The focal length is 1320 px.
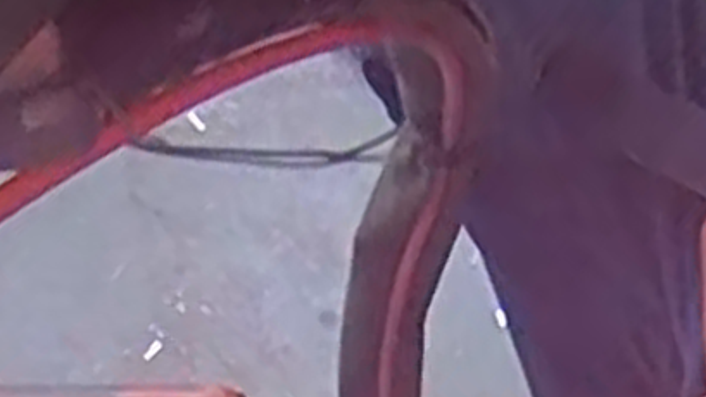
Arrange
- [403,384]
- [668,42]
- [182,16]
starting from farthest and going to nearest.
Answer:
1. [403,384]
2. [668,42]
3. [182,16]

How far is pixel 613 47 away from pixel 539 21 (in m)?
0.04

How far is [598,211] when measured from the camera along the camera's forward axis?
0.58 meters

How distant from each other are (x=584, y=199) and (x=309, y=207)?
0.54 meters

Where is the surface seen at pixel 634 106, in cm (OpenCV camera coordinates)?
(11.9, -3.9, 56.5)

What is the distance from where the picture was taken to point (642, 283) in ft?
1.88

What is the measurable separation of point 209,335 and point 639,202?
0.54 meters

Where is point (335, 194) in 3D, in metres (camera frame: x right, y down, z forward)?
(-0.015, -0.004, 1.127)

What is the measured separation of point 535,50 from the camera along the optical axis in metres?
0.59

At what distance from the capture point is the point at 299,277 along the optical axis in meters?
1.08

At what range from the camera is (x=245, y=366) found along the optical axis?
3.335 feet

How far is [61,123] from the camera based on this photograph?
0.30 metres

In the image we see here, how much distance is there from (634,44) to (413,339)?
22.9 centimetres

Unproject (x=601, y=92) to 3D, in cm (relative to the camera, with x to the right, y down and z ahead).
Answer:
(10.6, -4.5, 57.2)

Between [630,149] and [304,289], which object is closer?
[630,149]

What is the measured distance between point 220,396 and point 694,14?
47.3 centimetres

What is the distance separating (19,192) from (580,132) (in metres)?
0.32

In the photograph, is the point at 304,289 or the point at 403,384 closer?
the point at 403,384

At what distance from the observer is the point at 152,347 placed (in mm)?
1018

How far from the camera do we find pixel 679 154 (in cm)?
55.4

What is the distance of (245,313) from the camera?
105.7 cm

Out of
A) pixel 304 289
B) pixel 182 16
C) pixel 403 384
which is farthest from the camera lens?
pixel 304 289

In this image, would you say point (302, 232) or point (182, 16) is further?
point (302, 232)
